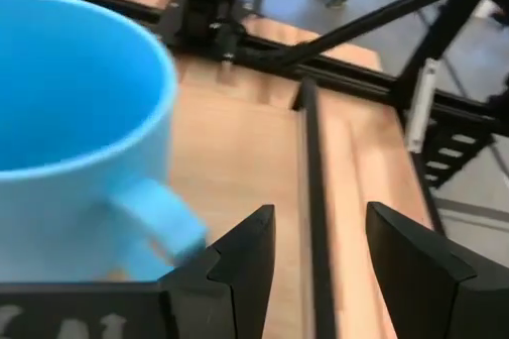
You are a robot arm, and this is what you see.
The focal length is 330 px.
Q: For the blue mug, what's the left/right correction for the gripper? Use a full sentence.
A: The lateral offset of the blue mug from the gripper fingertips is 2.8in to the left.
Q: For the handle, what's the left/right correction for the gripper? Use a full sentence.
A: The lateral offset of the handle from the gripper fingertips is 1.9in to the left.
